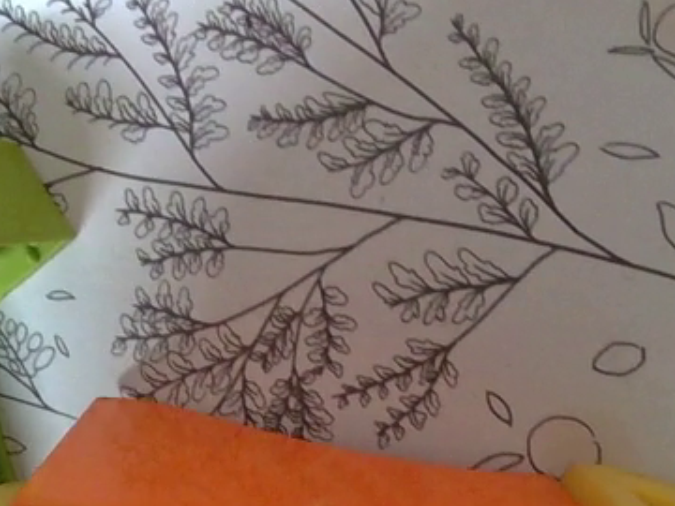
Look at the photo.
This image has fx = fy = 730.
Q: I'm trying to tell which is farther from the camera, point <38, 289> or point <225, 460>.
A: Point <38, 289>.
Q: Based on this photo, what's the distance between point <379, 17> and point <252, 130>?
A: 2.4 cm.
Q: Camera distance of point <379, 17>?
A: 10.0 cm.
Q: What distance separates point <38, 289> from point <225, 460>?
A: 4.5 cm.
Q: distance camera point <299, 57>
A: 10.3 cm.
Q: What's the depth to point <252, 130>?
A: 10.5 cm.
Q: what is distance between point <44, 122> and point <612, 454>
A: 9.6 cm.
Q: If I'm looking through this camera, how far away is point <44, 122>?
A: 11.4 cm.
